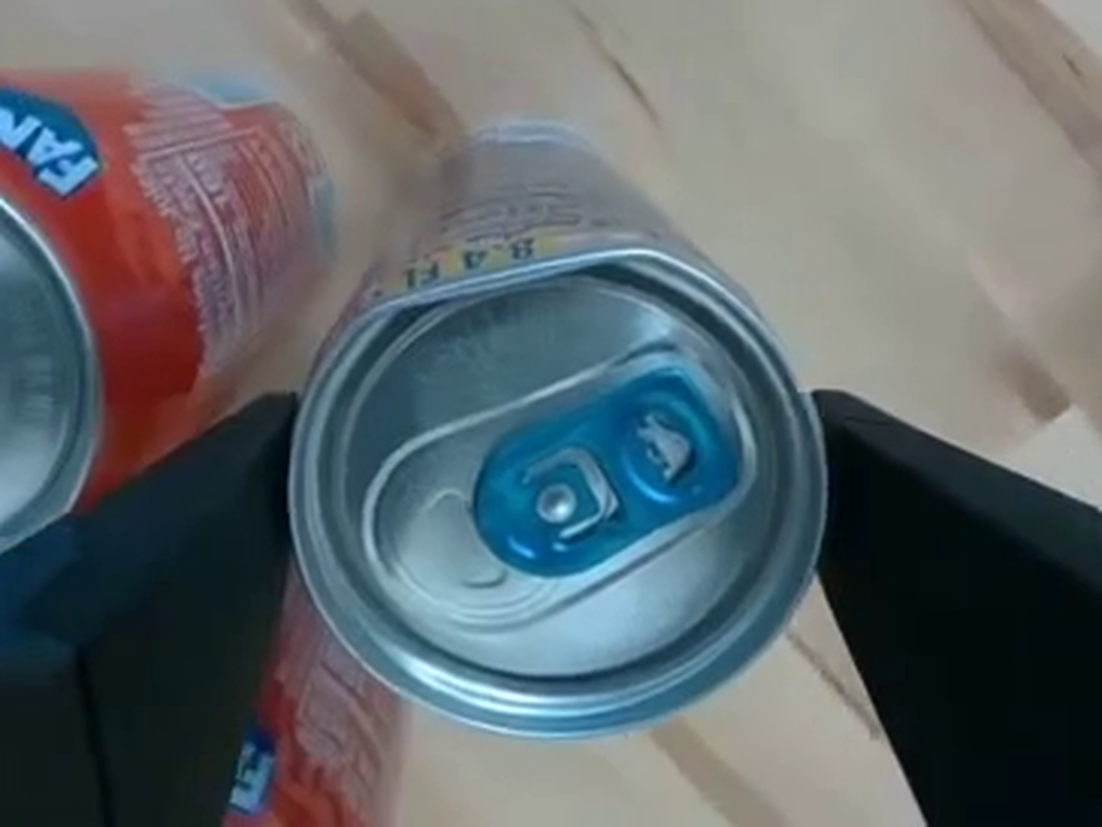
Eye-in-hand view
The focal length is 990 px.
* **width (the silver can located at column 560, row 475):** 5.3 centimeters
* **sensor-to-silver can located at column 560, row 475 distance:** 9.4 centimeters
